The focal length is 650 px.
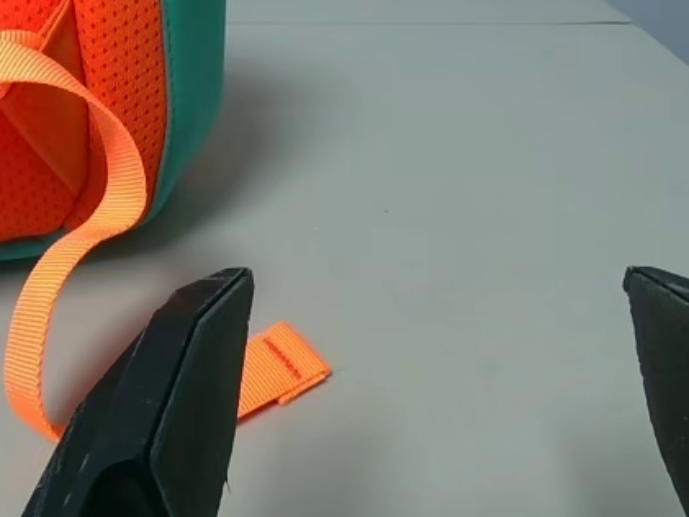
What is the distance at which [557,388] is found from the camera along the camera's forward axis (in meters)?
0.198

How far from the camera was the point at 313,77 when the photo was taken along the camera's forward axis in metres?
0.381

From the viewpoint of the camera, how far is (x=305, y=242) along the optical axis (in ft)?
0.832

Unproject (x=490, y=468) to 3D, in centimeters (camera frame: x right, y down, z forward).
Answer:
(4.0, 5.7, 17.4)

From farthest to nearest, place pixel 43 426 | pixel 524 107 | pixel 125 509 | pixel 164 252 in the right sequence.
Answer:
pixel 524 107, pixel 164 252, pixel 43 426, pixel 125 509

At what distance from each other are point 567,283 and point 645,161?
12.0 centimetres

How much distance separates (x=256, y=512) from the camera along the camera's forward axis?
16.3 centimetres

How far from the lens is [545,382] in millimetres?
200

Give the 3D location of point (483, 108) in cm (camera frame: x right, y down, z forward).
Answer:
(7.8, -8.4, 35.8)

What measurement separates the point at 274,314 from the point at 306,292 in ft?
0.052

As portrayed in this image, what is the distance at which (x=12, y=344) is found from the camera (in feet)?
0.555

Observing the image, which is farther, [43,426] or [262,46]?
[262,46]

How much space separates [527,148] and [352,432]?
0.650ft

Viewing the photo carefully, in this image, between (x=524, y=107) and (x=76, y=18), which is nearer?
(x=76, y=18)

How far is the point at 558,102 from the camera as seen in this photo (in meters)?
0.371

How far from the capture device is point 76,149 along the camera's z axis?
20.9cm

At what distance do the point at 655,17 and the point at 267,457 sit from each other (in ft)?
5.611

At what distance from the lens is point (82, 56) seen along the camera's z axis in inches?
8.06

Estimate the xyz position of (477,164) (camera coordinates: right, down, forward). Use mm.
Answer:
(64, -45, 308)

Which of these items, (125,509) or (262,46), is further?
(262,46)

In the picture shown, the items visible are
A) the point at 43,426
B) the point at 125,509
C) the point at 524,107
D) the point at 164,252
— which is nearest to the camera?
the point at 125,509

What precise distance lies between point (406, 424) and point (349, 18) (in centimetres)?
36.0

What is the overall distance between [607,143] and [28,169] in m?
0.271
